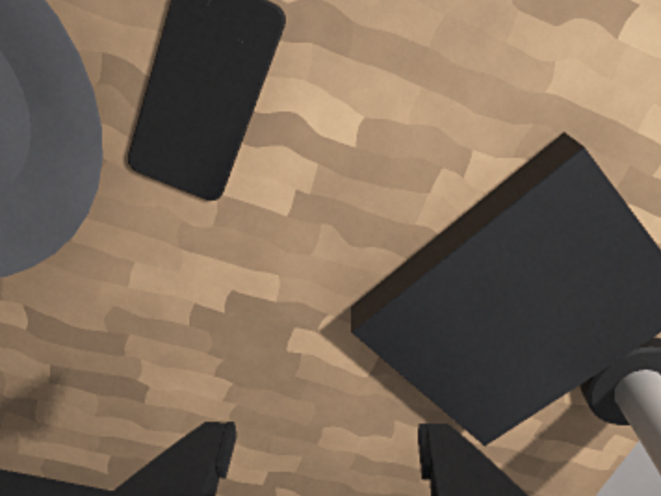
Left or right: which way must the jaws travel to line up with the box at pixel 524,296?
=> right
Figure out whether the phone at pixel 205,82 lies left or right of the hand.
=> left
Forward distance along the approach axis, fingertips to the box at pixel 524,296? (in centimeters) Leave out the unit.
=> 23.4
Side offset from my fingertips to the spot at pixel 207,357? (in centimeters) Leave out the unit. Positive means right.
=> -12.6
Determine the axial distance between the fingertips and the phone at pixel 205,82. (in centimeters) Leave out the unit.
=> 26.3
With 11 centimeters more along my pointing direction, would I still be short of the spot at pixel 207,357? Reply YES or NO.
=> YES
